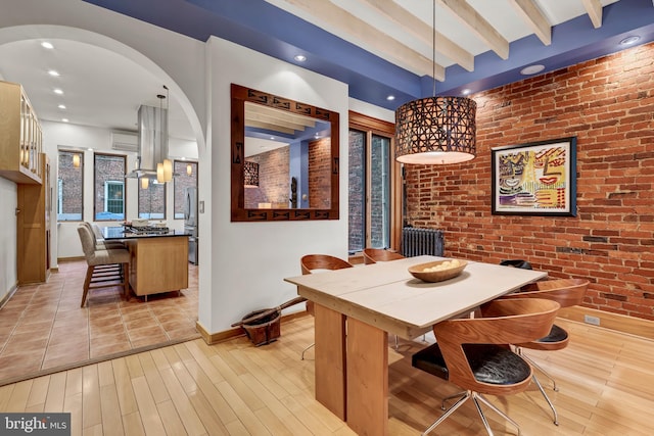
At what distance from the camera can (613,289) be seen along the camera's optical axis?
308cm

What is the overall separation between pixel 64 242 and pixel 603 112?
9463mm

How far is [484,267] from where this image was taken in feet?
8.73

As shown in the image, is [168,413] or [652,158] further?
[652,158]

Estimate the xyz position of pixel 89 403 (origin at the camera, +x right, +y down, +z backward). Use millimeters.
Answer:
(-1500, 1174, -1907)

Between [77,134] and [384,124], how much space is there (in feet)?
21.4

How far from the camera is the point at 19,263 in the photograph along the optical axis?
182 inches

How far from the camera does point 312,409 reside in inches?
73.7

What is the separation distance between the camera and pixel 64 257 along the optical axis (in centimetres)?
664

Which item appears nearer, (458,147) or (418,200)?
(458,147)

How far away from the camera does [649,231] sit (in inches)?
113

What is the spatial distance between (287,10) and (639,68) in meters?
3.42

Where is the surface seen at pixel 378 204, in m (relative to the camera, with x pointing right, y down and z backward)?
(0.83, -0.21, -4.86)

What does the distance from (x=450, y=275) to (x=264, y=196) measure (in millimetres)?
3886

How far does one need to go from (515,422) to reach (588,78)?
3469mm

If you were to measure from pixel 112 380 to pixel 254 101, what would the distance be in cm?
260

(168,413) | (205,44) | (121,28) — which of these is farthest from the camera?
(205,44)

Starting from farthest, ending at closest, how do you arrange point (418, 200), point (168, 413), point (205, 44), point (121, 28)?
point (418, 200)
point (205, 44)
point (121, 28)
point (168, 413)

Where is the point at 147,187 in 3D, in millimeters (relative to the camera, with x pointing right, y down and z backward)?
(-4154, -710, -6996)

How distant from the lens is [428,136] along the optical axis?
2062 mm

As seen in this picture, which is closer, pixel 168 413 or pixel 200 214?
pixel 168 413

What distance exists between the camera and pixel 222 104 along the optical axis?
2.80 meters

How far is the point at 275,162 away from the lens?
5.46 m
